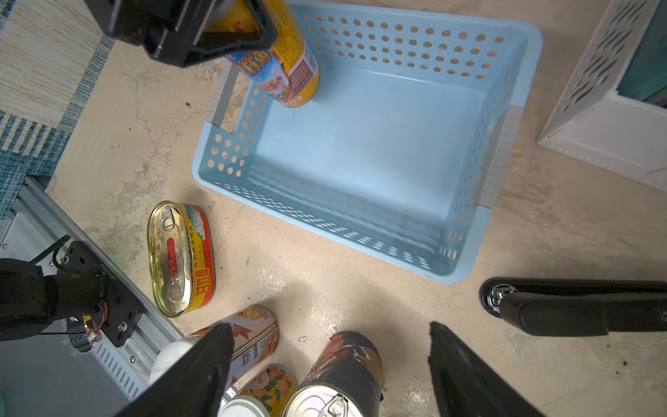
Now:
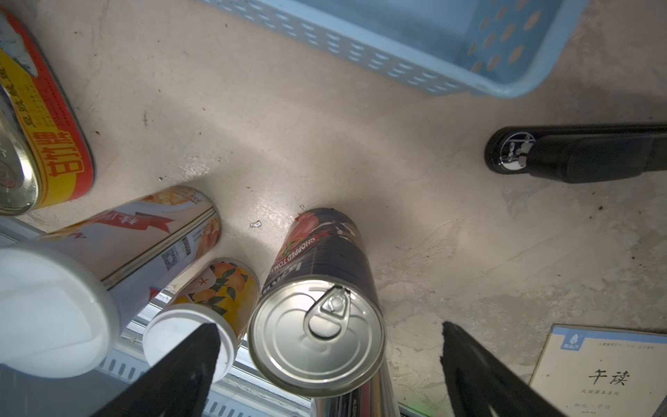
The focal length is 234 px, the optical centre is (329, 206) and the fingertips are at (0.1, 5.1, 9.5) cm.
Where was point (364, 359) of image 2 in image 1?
out of view
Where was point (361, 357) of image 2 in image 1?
out of view
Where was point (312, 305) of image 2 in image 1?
[323, 406]
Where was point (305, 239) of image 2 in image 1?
[330, 356]
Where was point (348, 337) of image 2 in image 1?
out of view
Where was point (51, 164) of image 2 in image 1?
[197, 288]
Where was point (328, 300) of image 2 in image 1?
[333, 405]
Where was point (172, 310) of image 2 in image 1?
[238, 399]
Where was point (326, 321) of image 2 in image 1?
out of view
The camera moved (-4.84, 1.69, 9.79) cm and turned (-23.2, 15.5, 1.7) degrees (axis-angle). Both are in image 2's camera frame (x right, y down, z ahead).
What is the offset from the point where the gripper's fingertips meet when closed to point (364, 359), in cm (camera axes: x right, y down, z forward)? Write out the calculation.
Same point in image 1: out of view, so can't triangulate
Depth ≈ 13.0 cm
Right of the camera ≈ 1.9 cm
Down from the camera ≈ 7.9 cm
Offset = (right, down, depth) - fingertips = (1.9, 7.9, 13.0) - (0.1, 5.1, 9.5) = (1.8, 2.8, 3.5) cm
Between the fingers? no
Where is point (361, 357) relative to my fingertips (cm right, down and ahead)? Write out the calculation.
Same point in image 1: out of view, so can't triangulate
Depth ≈ 13.0 cm
Right of the camera ≈ 1.8 cm
Down from the camera ≈ 7.8 cm
Offset = (right, down, depth) - fingertips = (1.8, 7.8, 13.0) - (0.1, 5.1, 9.5) = (1.7, 2.7, 3.5) cm
Between the fingers? no
